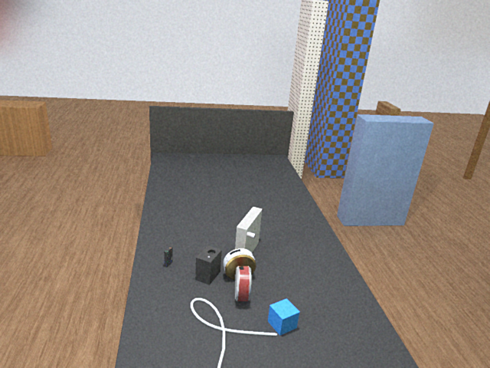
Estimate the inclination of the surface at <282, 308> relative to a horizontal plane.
About 0°
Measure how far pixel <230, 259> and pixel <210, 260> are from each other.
About 0.05 m
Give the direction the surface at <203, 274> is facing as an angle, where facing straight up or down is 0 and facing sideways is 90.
About 90°
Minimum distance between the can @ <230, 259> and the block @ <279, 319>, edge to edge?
About 0.14 m
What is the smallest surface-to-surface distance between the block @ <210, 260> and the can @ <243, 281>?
About 0.06 m
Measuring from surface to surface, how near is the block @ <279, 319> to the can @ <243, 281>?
About 0.06 m
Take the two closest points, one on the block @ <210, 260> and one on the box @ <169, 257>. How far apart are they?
About 0.09 m
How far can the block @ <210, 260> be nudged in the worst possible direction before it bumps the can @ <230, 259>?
About 0.01 m
